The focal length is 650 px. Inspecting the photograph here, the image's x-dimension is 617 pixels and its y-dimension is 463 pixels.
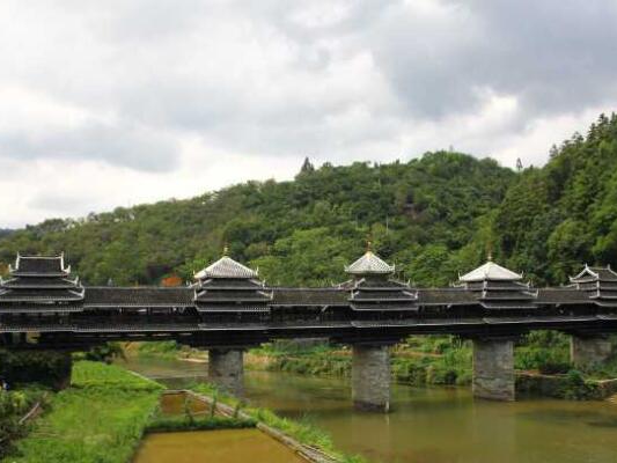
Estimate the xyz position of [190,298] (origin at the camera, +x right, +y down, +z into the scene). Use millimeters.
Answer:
(-6335, 3573, 34720)

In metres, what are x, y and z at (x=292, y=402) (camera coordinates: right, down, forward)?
(-1.00, 10.47, 39.74)

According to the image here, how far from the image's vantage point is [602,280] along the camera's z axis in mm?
44387

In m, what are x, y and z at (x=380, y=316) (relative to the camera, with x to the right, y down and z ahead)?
(4.21, 5.00, 38.11)

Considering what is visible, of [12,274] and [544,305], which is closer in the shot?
[12,274]

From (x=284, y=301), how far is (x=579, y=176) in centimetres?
4010

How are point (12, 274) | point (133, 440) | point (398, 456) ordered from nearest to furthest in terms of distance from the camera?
1. point (133, 440)
2. point (398, 456)
3. point (12, 274)

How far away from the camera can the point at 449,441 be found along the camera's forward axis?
28.2 meters

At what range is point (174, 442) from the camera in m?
22.1

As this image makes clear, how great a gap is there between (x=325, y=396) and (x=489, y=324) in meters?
11.4

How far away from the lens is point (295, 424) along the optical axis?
2536 centimetres

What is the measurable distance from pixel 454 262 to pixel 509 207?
814 cm

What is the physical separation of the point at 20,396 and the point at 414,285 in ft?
164

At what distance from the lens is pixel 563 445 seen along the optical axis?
27.2 metres

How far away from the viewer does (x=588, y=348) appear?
147 ft

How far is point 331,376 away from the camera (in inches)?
2133

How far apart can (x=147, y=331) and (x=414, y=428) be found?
14252mm

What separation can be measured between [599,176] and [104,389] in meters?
49.3

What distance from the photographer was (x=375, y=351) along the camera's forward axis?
37070mm

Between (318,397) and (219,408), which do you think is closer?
(219,408)

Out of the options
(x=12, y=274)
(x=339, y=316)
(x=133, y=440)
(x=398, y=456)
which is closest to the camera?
(x=133, y=440)

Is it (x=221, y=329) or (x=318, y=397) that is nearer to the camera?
(x=221, y=329)

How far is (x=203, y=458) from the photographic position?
19.8 meters
